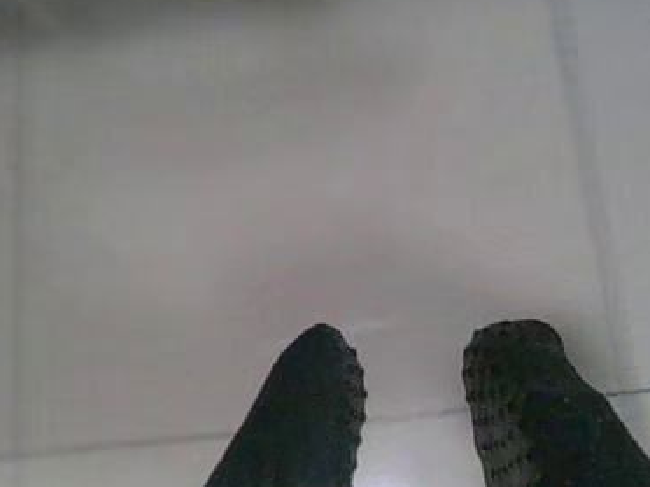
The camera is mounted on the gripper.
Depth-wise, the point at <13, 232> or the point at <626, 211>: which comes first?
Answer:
point at <626, 211>
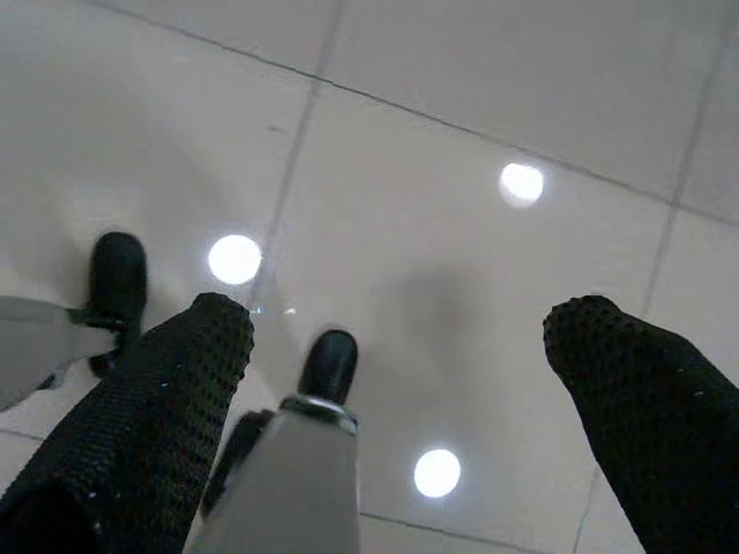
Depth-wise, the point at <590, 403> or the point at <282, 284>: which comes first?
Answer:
point at <590, 403>
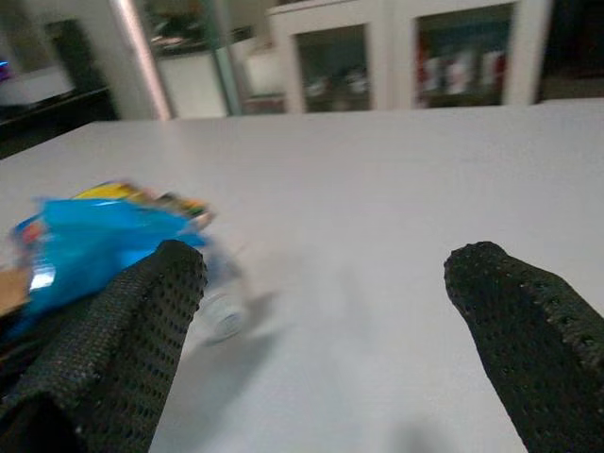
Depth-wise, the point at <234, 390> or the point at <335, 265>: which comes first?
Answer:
point at <234, 390>
